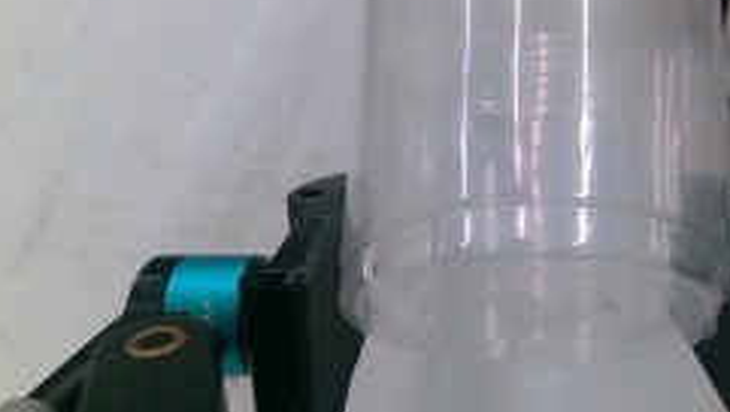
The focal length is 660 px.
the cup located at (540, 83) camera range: 8.2 cm
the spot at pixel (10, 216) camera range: 27.9 cm
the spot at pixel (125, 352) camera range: 7.4 cm
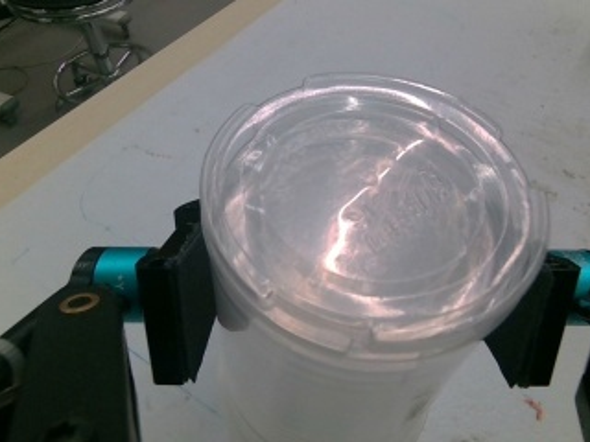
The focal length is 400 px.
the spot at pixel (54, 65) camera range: 148.4 cm
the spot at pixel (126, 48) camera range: 132.6 cm
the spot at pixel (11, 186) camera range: 31.8 cm
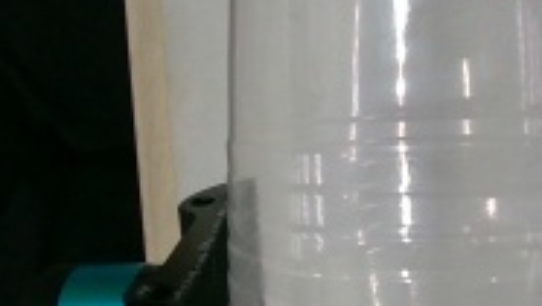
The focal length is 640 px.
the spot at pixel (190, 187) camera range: 22.3 cm
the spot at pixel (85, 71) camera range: 38.3 cm
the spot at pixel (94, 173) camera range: 38.6 cm
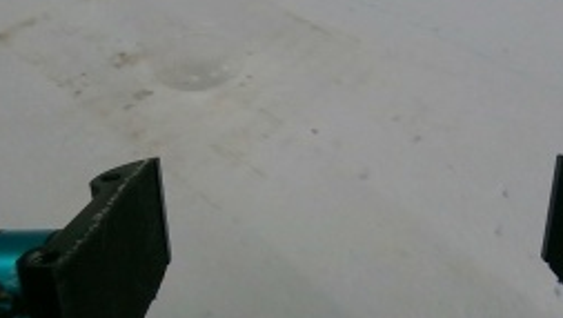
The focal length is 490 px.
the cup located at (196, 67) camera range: 24.3 cm
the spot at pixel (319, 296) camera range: 16.1 cm
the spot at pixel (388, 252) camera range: 17.1 cm
